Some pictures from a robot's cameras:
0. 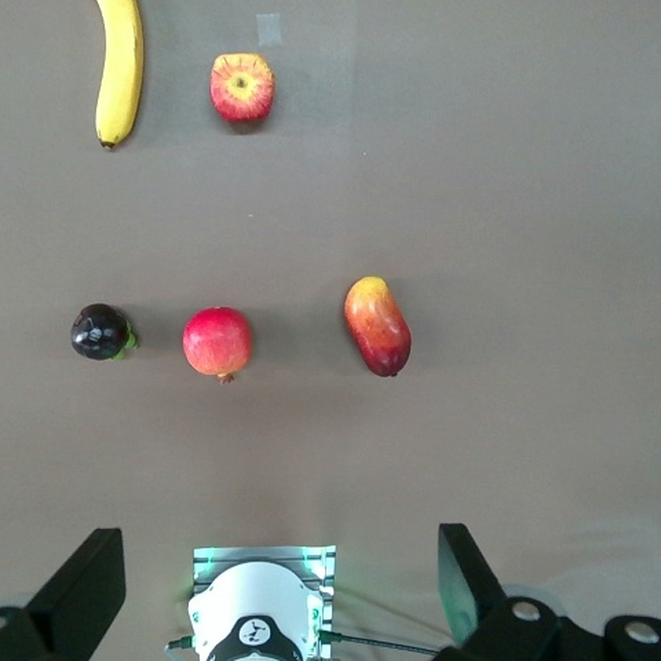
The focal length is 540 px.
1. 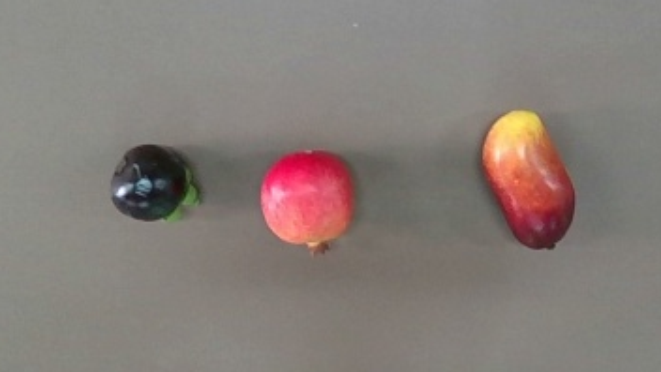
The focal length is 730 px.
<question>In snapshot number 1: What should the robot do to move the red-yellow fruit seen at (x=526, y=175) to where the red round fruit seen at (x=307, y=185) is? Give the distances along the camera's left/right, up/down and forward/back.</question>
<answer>left by 0.177 metres, down by 0.007 metres, back by 0.019 metres</answer>
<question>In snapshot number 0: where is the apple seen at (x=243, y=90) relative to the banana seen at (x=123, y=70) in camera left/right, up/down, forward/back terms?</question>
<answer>right by 0.121 metres, down by 0.025 metres, back by 0.012 metres</answer>
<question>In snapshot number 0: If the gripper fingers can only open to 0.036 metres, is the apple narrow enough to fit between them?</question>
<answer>no</answer>
